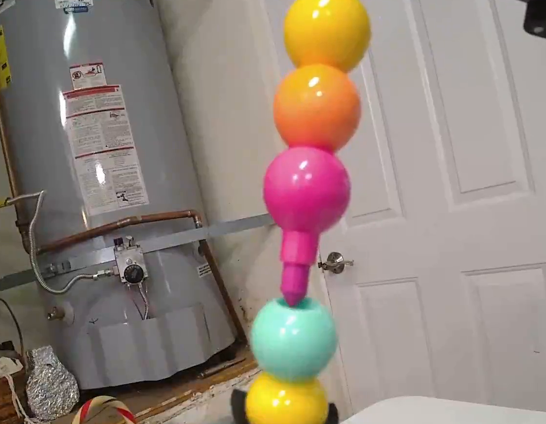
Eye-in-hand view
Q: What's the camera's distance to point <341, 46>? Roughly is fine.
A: 0.10 metres
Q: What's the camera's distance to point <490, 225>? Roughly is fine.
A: 1.17 metres
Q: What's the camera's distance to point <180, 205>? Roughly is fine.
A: 1.57 metres
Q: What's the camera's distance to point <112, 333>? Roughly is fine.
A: 1.35 metres
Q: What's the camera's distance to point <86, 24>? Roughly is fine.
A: 1.49 metres
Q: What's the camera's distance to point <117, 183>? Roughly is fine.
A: 1.46 metres
